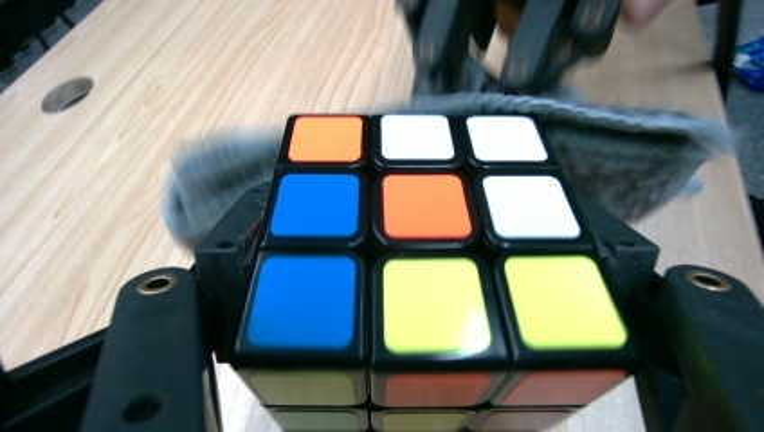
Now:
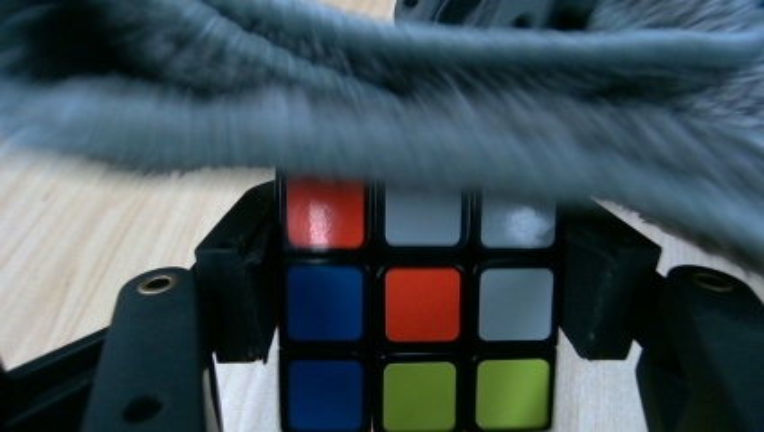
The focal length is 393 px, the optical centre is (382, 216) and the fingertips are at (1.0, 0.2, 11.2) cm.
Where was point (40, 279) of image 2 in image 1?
[50, 294]
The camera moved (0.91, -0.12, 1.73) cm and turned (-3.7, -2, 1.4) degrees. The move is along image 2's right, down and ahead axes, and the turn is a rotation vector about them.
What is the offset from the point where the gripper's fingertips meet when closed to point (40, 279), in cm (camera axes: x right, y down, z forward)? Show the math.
Same point in image 1: (50, 294)
Lens distortion: small
Without the rotation = (50, 294) rotated by (3.7, 2, -1.4) degrees = (78, 274)
Shift in x = 78 - 40 = 38 px
Pixels from centre = 78 - 382 = -304 px
Depth = (focal length * move right - pixels from centre * move ahead) / shift = (393 * 0.91 - (-304) * 1.73) / 38 = (357.63 - (-525.92)) / 38 = 883.55 / 38 = 23.3 cm
Right of the camera ≈ -20.5 cm
Down from the camera ≈ 3.8 cm
Offset = (right, down, depth) - fingertips = (-20.5, 3.8, 23.3) - (1.0, 0.2, 11.2) = (-21.5, 3.6, 12.1) cm
Between the fingers? no
